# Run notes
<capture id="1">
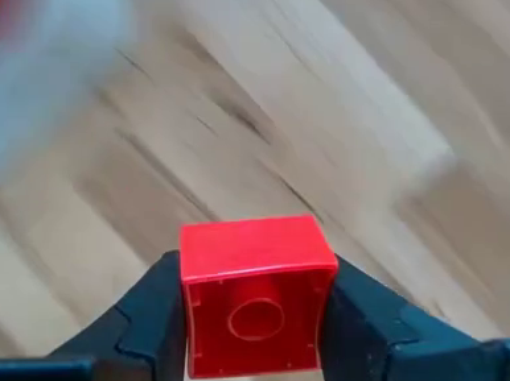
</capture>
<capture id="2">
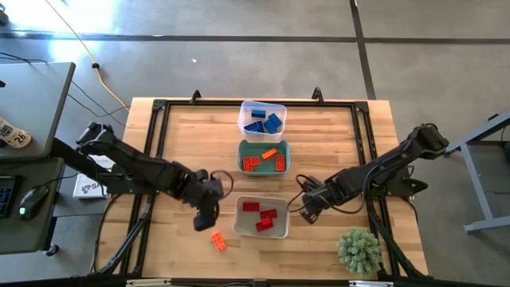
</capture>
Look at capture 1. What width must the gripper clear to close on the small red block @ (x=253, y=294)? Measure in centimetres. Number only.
2.9
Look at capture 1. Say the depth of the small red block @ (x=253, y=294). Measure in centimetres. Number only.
8.4
